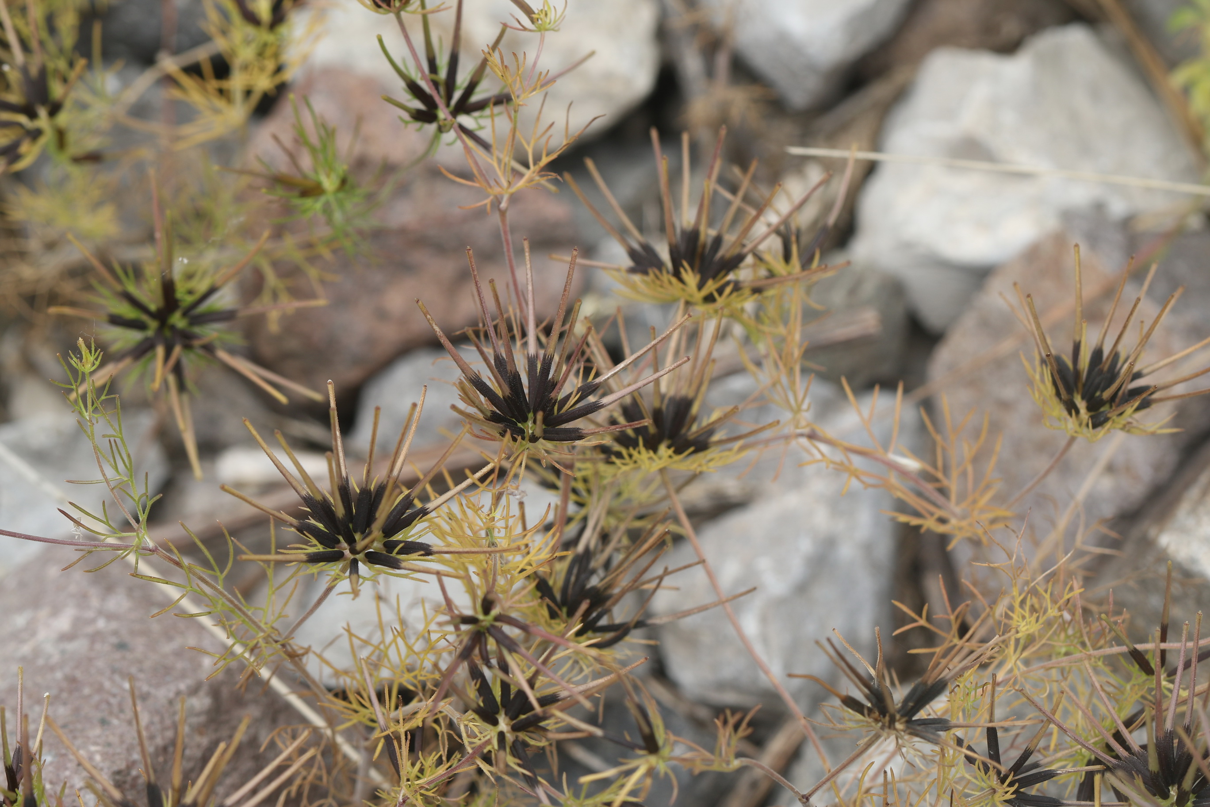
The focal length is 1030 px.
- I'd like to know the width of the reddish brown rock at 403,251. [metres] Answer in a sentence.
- The real width of the reddish brown rock at 403,251 is roughly 0.053 m.
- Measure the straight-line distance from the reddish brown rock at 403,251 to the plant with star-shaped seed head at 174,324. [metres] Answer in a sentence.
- In the real scene, the reddish brown rock at 403,251 and the plant with star-shaped seed head at 174,324 are separated by 0.069 m, point to point.
